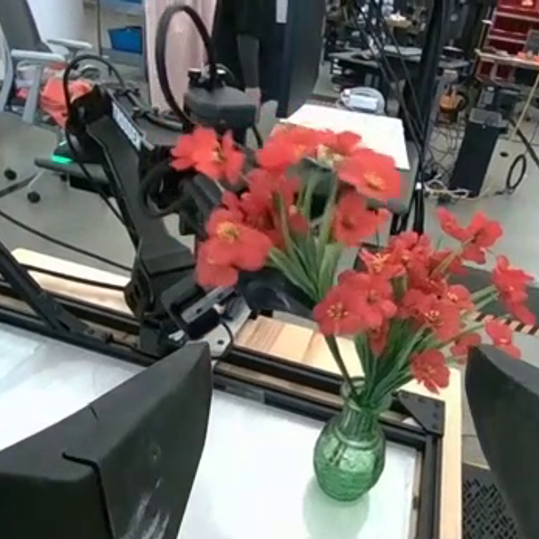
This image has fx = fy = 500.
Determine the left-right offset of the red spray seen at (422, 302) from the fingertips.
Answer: right by 8.2 cm
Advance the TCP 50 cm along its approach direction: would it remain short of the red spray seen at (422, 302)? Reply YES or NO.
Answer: NO
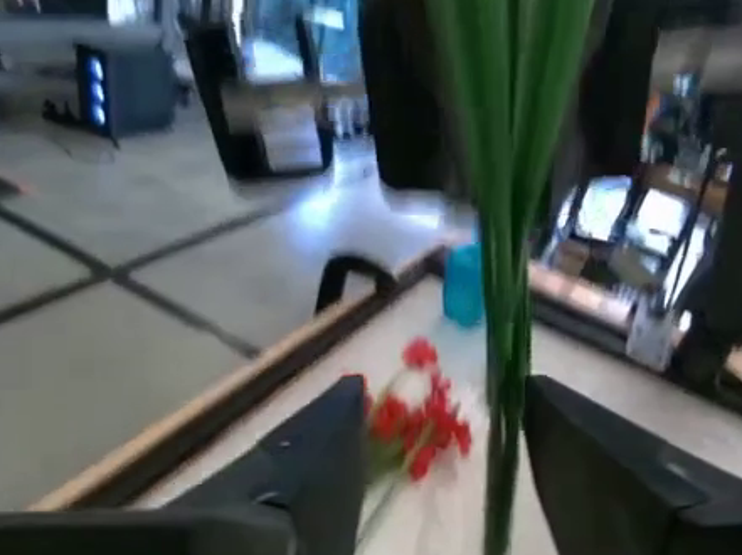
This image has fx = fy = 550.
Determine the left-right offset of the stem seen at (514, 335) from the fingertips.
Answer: right by 1.1 cm
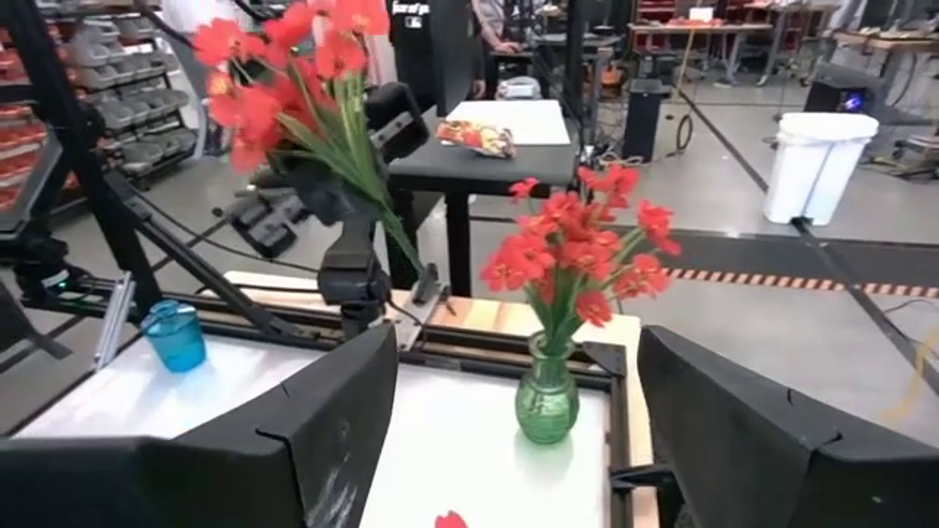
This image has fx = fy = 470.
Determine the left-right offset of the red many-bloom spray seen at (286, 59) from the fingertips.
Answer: left by 12.7 cm
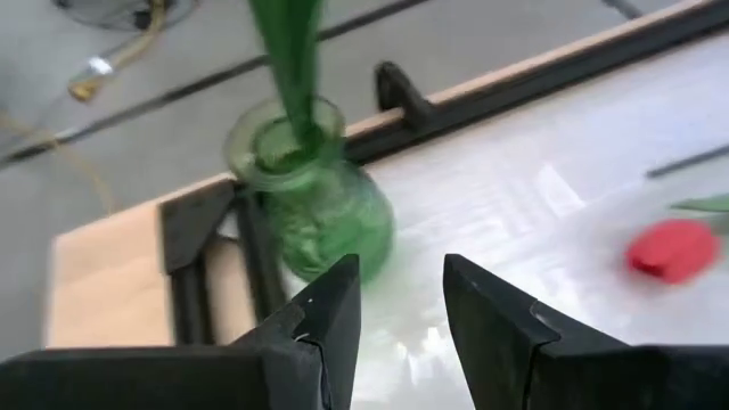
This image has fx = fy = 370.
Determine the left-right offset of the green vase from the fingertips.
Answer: left by 3.7 cm
